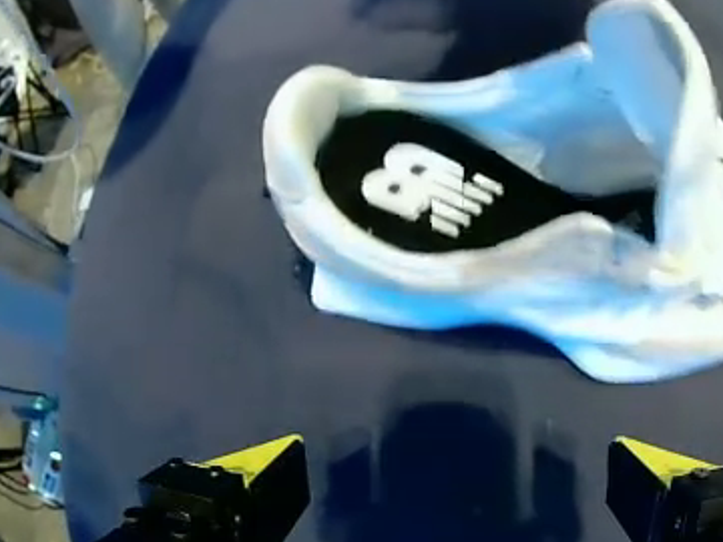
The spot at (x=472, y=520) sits 18.3 cm from the camera.
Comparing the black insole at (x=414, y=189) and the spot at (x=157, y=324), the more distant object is the spot at (x=157, y=324).
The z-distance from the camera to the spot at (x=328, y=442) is 21.2 cm.
